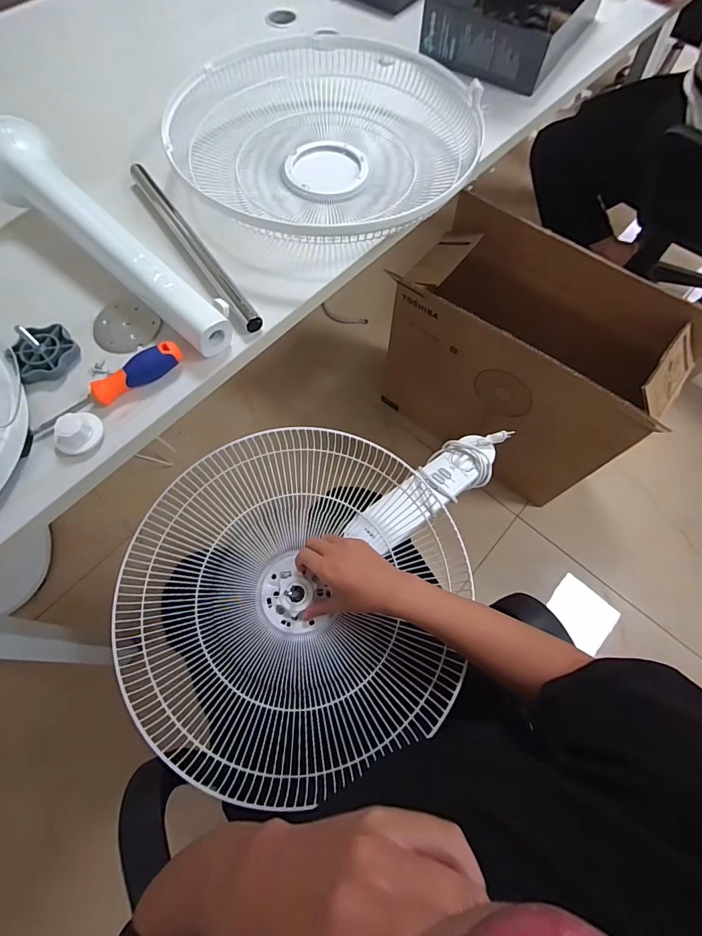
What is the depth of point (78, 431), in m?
0.435
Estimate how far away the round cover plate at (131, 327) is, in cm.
52.6
